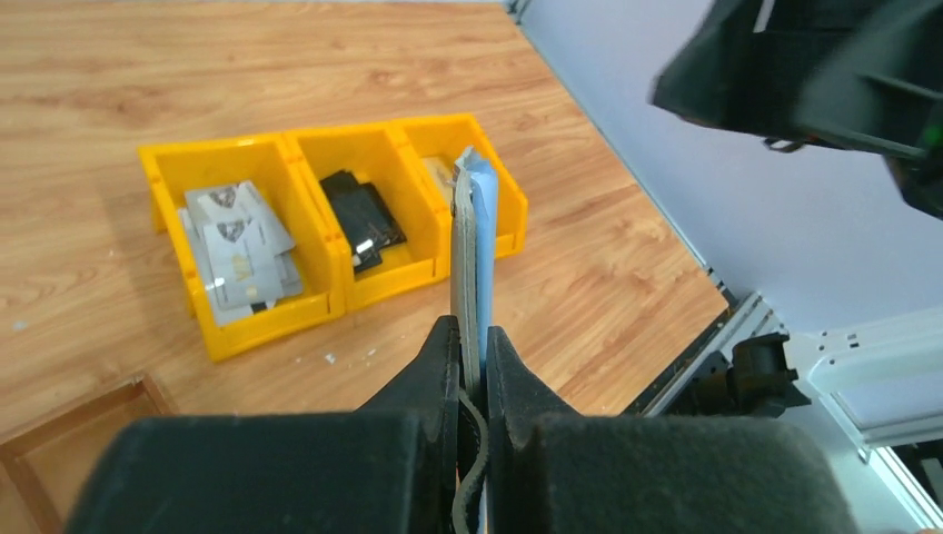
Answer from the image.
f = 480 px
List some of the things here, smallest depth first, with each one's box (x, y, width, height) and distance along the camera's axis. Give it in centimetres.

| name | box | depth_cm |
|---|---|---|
| brown wooden tray | [0, 374, 172, 160] | 32.8 |
| white packet | [178, 208, 98, 119] | 41.1 |
| yellow plastic bin | [139, 135, 210, 227] | 41.2 |
| white packet | [202, 219, 82, 90] | 43.6 |
| white packet | [276, 253, 28, 44] | 46.1 |
| white packet | [185, 181, 110, 74] | 46.5 |
| yellow plastic bin | [285, 122, 165, 188] | 54.3 |
| yellow plastic bin | [393, 113, 135, 145] | 60.1 |

